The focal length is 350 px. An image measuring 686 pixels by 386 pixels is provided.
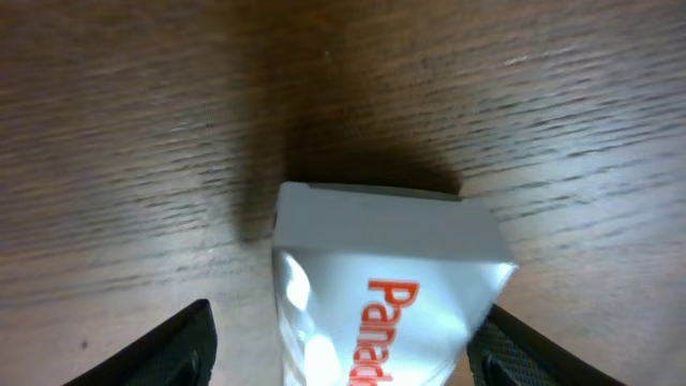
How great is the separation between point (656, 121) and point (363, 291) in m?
0.083

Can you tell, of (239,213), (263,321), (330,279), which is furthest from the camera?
(263,321)

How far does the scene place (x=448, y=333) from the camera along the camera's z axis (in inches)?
3.19

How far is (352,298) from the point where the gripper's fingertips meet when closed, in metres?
0.025

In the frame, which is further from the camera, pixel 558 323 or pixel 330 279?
pixel 558 323

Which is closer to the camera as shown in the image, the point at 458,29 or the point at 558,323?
the point at 458,29

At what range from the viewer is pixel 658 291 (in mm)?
122

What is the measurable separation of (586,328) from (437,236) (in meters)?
0.107

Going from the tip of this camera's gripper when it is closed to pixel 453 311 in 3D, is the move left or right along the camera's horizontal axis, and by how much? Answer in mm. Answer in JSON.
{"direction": "right", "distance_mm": 25}

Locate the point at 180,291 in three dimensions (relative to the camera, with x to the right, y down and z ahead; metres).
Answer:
(-0.056, 0.033, 0.119)

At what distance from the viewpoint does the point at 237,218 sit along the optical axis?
101 mm

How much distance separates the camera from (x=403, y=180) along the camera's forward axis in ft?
0.309

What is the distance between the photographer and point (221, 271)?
4.48 inches

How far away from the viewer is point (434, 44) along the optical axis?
0.074m

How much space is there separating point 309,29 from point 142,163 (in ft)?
0.182

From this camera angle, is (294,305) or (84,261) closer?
(294,305)

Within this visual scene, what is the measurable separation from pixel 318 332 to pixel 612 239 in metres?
0.096

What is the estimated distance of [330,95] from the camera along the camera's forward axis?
80mm

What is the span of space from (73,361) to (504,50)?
193mm

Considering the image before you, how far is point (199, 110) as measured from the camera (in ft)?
0.269

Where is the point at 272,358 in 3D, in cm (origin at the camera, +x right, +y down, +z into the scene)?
(-3.0, 6.9, 14.5)

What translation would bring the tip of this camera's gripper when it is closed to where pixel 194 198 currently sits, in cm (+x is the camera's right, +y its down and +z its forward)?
(-4.1, -3.2, 0.2)

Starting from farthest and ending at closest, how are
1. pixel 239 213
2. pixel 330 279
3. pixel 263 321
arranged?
pixel 263 321 → pixel 239 213 → pixel 330 279

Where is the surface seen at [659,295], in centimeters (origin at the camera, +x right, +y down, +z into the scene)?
(11.3, 3.6, 12.4)

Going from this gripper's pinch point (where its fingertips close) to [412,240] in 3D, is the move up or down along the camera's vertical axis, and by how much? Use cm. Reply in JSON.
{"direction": "up", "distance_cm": 2.4}

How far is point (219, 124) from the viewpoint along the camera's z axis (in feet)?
0.277

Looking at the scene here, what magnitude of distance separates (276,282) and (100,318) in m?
0.097
